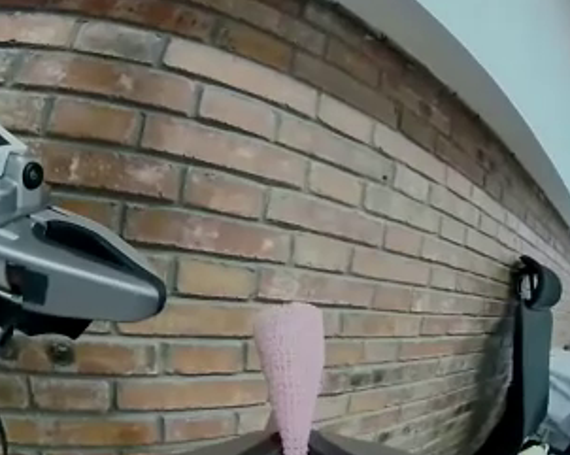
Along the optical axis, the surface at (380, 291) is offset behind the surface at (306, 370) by 444 mm.
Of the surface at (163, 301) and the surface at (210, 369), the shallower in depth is the surface at (163, 301).
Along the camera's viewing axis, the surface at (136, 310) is 152 mm out.
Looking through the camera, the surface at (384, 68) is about 545 mm away.
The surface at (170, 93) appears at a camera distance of 374 mm.
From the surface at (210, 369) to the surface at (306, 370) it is 353 mm.
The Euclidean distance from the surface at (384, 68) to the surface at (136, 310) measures 608 mm.
